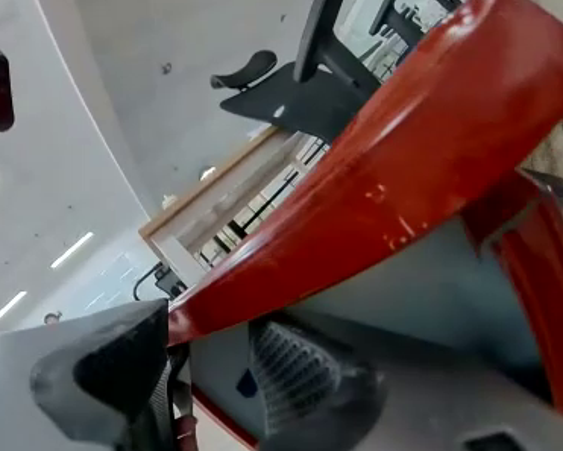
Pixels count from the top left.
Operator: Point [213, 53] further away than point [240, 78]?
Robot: yep
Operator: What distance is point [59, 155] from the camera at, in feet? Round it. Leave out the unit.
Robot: 8
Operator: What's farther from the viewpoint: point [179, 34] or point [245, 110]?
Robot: point [179, 34]
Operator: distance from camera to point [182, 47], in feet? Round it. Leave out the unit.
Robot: 9
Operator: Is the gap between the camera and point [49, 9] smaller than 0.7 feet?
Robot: nope
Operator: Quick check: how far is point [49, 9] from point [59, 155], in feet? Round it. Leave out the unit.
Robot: 10
